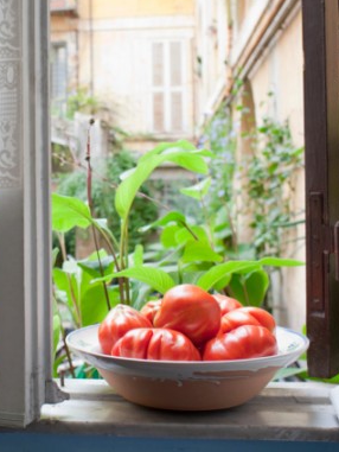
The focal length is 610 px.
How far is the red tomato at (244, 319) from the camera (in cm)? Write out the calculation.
Endpoints: (220, 319), (274, 320)
Real size ≈ 8.3 cm
Size in the image = √((274 - 220)² + (320 - 319)²) = 54 px
Distance = focal length · real size / size in the image = 610 · 8.3 / 54 = 93.8 cm
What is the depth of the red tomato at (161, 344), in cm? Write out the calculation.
Endpoints: (111, 348), (199, 352)
Real size ≈ 12.3 cm
Size in the image = √((199 - 111)² + (352 - 348)²) = 88 px
Distance = focal length · real size / size in the image = 610 · 12.3 / 88 = 85.3 cm
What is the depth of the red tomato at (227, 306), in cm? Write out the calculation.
Endpoints: (220, 315), (242, 305)
Real size ≈ 4.0 cm
Size in the image = √((242 - 220)² + (315 - 305)²) = 24 px
Distance = focal length · real size / size in the image = 610 · 4.0 / 24 = 101.7 cm
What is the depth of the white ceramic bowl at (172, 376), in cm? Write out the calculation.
Endpoints: (66, 343), (307, 348)
Real size ≈ 33.2 cm
Size in the image = √((307 - 66)² + (348 - 343)²) = 241 px
Distance = focal length · real size / size in the image = 610 · 33.2 / 241 = 84.0 cm
